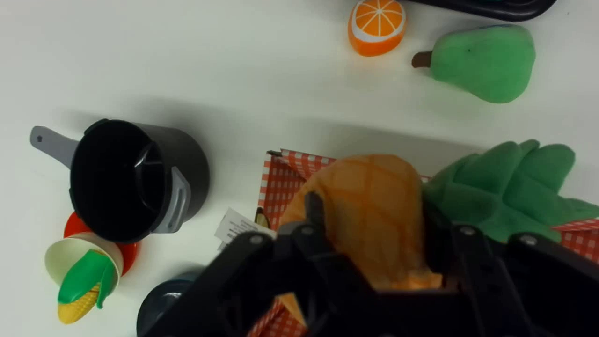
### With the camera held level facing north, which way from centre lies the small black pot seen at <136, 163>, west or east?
West

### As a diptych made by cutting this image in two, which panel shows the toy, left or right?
Right

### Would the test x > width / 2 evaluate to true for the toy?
Yes

